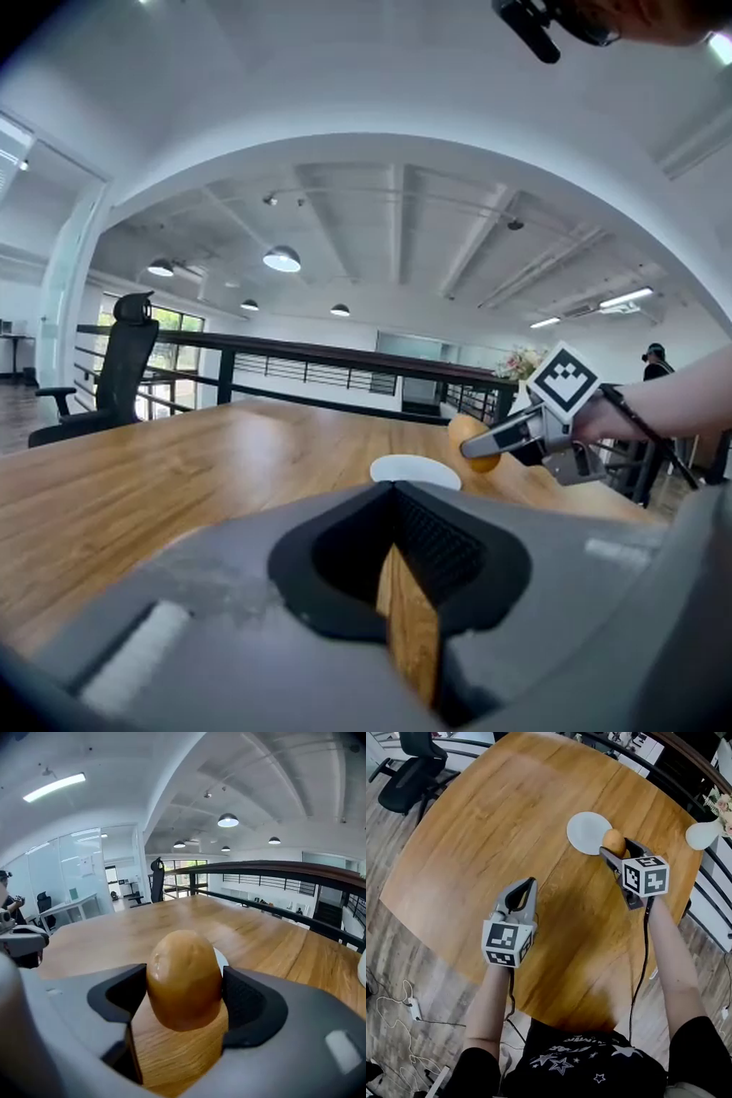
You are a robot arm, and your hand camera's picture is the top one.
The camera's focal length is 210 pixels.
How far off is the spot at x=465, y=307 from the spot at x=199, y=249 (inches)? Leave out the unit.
301

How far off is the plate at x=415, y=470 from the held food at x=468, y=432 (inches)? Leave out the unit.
6

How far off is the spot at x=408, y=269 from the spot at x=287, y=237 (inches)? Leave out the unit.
119

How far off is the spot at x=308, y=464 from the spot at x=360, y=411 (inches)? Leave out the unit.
21

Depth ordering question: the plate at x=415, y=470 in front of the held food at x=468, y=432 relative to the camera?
No

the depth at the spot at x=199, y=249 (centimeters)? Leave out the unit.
455

